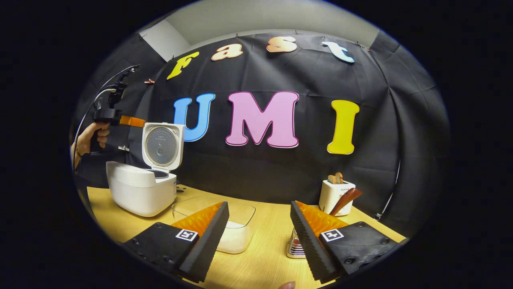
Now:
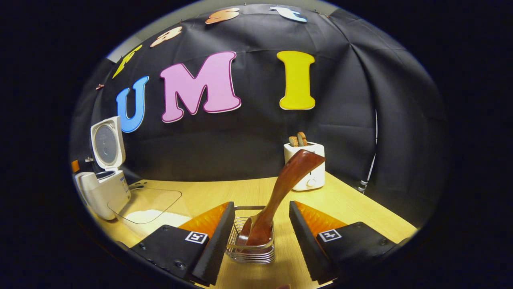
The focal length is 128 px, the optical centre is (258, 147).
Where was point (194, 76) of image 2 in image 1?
[261, 109]
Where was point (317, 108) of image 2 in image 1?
[354, 153]
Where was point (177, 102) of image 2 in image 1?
[243, 129]
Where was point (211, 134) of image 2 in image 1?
[268, 163]
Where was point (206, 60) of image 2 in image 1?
[273, 96]
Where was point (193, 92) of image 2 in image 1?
[259, 124]
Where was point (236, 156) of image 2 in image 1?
[283, 184]
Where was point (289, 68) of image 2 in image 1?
[339, 117]
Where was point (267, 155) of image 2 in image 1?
[308, 187]
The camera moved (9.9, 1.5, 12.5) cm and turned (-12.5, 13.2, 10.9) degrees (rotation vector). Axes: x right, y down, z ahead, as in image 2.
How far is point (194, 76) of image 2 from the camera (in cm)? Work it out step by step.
In image 1: (261, 109)
Lens distortion: too large to triangulate
Depth ≈ 41.4 cm
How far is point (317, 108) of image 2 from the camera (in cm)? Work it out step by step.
In image 1: (354, 153)
Lens distortion: too large to triangulate
Depth ≈ 49.9 cm
